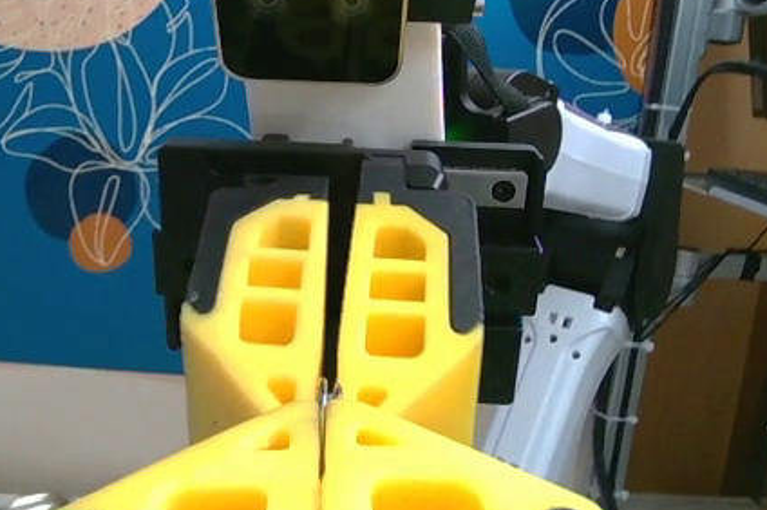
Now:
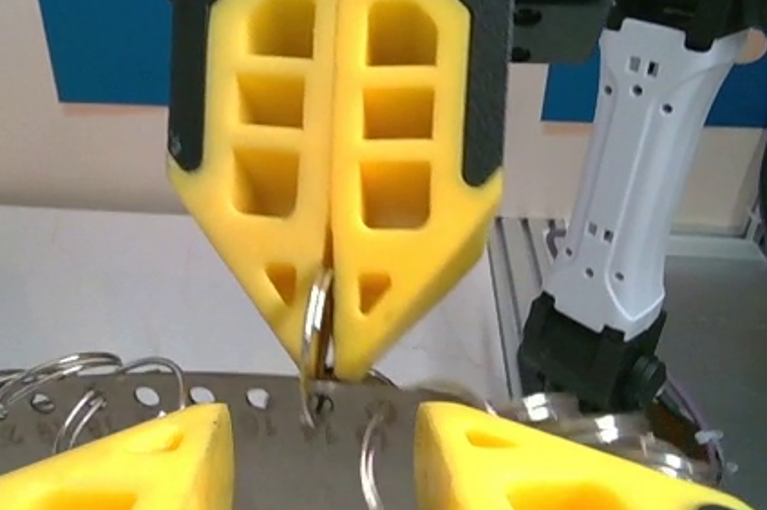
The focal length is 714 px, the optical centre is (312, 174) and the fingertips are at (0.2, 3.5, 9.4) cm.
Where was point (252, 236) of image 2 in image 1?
[255, 357]
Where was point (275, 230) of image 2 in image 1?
[277, 354]
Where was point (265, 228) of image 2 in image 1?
[267, 353]
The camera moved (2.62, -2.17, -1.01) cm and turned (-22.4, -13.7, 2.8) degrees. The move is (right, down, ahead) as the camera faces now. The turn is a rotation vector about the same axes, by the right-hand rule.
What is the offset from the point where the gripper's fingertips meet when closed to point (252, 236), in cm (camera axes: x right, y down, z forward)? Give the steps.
Match in image 1: (255, 357)
Lens distortion: small
Corrected for the turn = (255, 357) rotated by (22.4, 13.7, -2.8) degrees = (430, 71)
Parallax in x = 430 - 252 = 178 px
Pixels from centre = 430 - 312 = 118 px
Depth = (focal length · move right - pixels from centre · move ahead) / parallax = (714 · 2.62 - 118 · (-1.01)) / 178 = (1870.68 - (-119.18)) / 178 = 1989.86 / 178 = 11.2 cm
Right of the camera = (x - centre x) · depth / focal length = (252 - 312) · 11.2 / 714 = -0.9 cm
Down from the camera = (y - centre y) · depth / focal length = (236 - 174) · 11.2 / 714 = 1.0 cm
Offset = (right, down, depth) - fingertips = (-0.9, 1.0, 11.2) - (0.2, 3.5, 9.4) = (-1.1, -2.5, 1.8) cm
Between the fingers? no
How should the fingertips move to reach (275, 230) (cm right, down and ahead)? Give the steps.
Match in image 1: (277, 354)
Lens distortion: small
Corrected for the turn = (277, 354) rotated by (22.4, 13.7, -2.8) degrees = (453, 67)
Parallax in x = 453 - 275 = 178 px
Pixels from centre = 453 - 312 = 141 px
Depth = (focal length · move right - pixels from centre · move ahead) / parallax = (714 · 2.62 - 141 · (-1.01)) / 178 = (1870.68 - (-142.41)) / 178 = 2013.09 / 178 = 11.3 cm
Right of the camera = (x - centre x) · depth / focal length = (275 - 312) · 11.3 / 714 = -0.6 cm
Down from the camera = (y - centre y) · depth / focal length = (230 - 174) · 11.3 / 714 = 0.9 cm
Offset = (right, down, depth) - fingertips = (-0.6, 0.9, 11.3) - (0.2, 3.5, 9.4) = (-0.8, -2.6, 1.9) cm
Between the fingers? no
